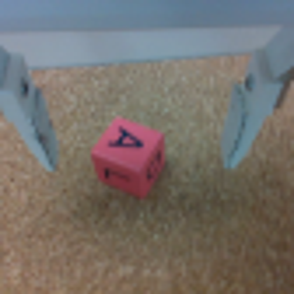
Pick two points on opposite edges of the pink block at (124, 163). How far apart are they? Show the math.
Actual size ~ 4.2 cm
Edges: (115, 187), (139, 128)
Size in pixels = sqrt((139 - 115)**2 + (187 - 128)**2) = 64 px
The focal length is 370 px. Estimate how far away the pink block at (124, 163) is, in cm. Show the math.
Distance from the camera = focal length * actual size / size in pixels = 370 * 4.2 / 64 = 24.3 cm
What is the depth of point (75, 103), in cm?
30.6
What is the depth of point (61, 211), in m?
0.246
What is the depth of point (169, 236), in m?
0.234
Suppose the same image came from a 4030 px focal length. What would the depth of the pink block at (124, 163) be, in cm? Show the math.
Distance from the camera = focal length * actual size / size in pixels = 4030 * 4.2 / 64 = 264.5 cm
